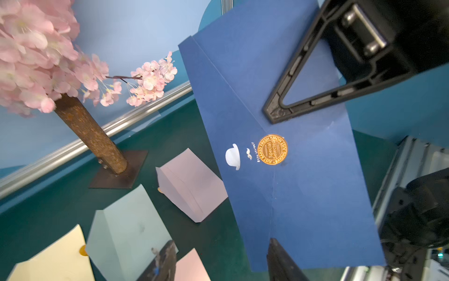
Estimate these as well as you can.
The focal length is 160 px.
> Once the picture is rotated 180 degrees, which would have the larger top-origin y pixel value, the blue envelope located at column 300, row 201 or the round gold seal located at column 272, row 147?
The round gold seal
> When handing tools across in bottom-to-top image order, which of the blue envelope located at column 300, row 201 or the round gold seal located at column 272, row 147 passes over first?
The blue envelope
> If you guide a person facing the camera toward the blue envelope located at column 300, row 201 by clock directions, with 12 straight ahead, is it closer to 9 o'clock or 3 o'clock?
9 o'clock
